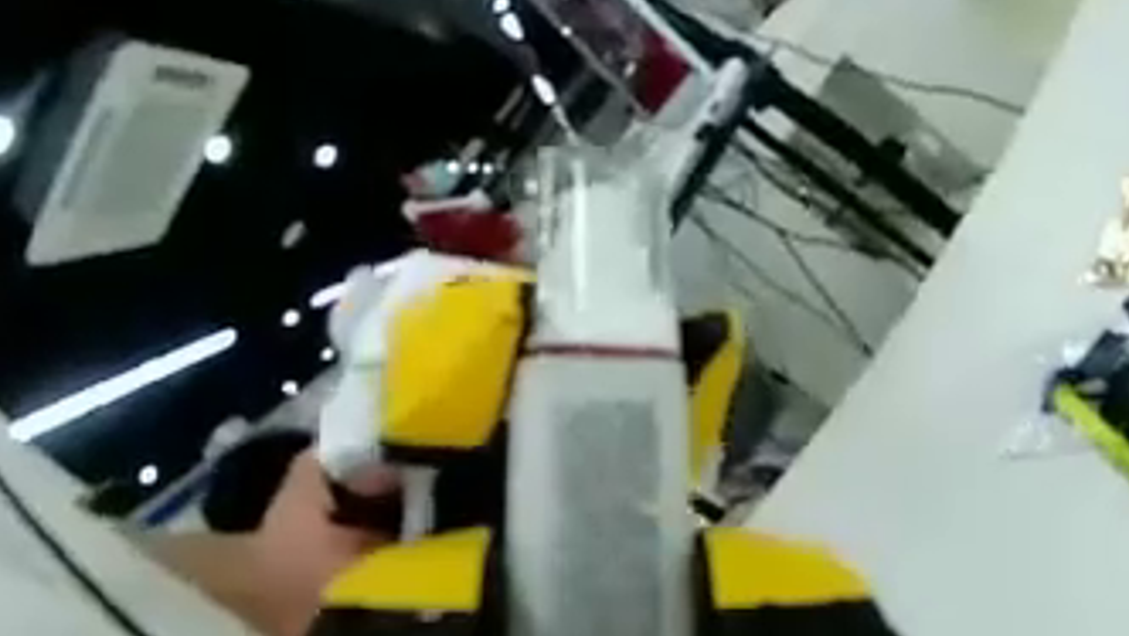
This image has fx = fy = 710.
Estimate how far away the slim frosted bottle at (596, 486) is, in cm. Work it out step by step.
True span ≈ 2.8 cm
Edges: (504, 486), (688, 486)
Span in the image = 688 - 504 = 184 px
Distance from the camera = focal length * true span / span in the image = 710 * 2.8 / 184 = 10.8 cm
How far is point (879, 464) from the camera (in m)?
0.362
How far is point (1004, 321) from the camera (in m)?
0.336
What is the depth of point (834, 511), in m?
0.370
